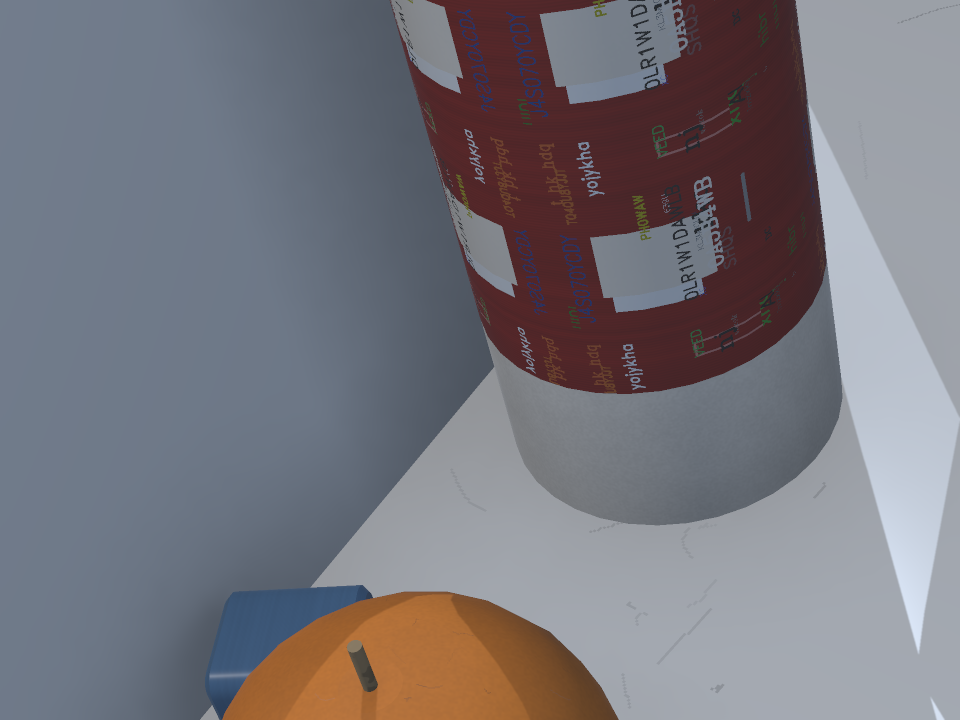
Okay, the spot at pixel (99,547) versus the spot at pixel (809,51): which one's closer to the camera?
spot at pixel (99,547)

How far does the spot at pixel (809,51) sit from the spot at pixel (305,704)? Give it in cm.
29.0

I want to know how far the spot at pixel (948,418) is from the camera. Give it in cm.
42.4

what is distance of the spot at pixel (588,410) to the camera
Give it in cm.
40.0

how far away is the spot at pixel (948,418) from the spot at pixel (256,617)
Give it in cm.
15.7

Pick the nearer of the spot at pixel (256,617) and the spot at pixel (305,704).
spot at pixel (305,704)

